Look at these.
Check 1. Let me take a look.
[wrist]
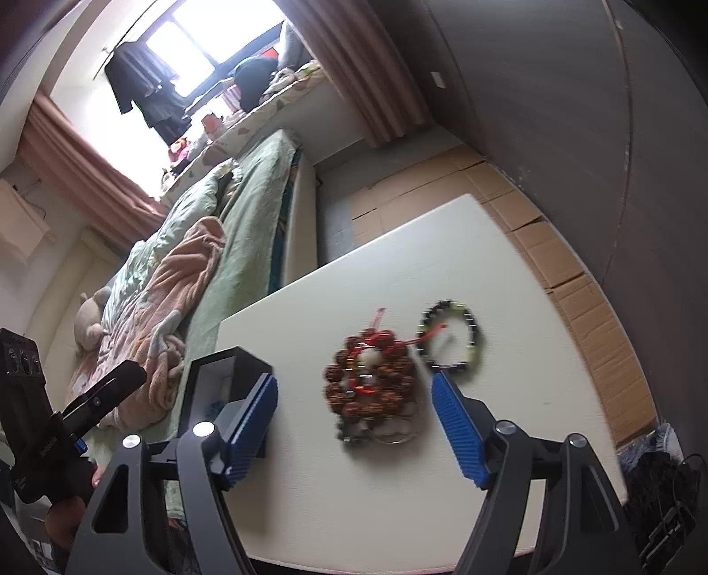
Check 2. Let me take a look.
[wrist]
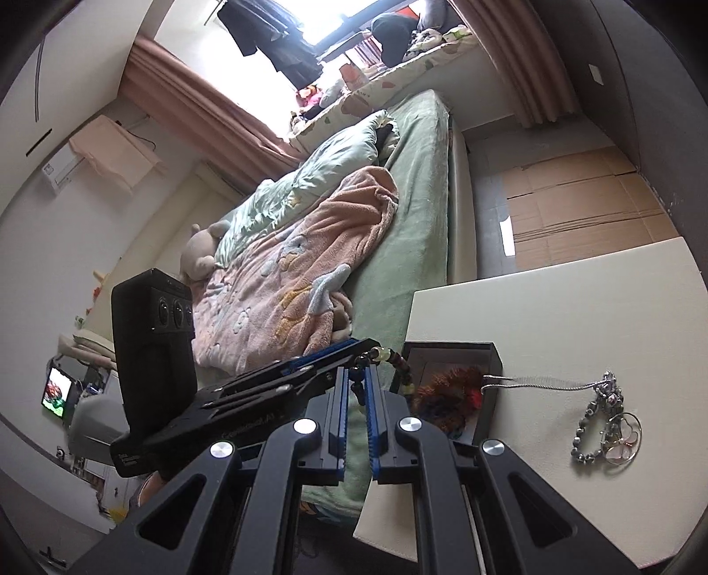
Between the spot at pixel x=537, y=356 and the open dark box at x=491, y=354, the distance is 2.9 inches.
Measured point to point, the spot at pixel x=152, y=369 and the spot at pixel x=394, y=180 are 29.4 inches apart.
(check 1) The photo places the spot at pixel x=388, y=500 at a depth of 6.8 inches.
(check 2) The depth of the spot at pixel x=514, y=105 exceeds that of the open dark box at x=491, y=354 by 29.6 inches.
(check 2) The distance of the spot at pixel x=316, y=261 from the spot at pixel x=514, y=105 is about 56.3 inches.
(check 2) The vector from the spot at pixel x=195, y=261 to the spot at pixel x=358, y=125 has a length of 47.4 inches.
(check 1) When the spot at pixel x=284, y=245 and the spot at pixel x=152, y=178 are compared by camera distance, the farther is the spot at pixel x=152, y=178.
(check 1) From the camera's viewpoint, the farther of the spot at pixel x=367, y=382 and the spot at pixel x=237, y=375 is the spot at pixel x=237, y=375.
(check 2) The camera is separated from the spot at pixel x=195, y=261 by 56.6 inches.
